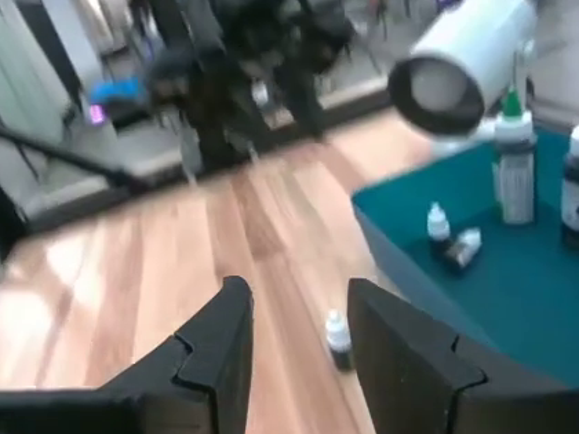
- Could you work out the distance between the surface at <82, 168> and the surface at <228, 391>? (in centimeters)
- Just about 71.0cm.
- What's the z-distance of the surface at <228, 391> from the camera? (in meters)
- That's 0.070m.
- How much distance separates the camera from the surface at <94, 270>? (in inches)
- Around 22.1in.
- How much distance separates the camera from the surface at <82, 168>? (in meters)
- I'd say 0.694m.
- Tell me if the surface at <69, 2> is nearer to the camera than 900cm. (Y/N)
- Y.
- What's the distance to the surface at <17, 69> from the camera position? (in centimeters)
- The depth is 376.7cm.
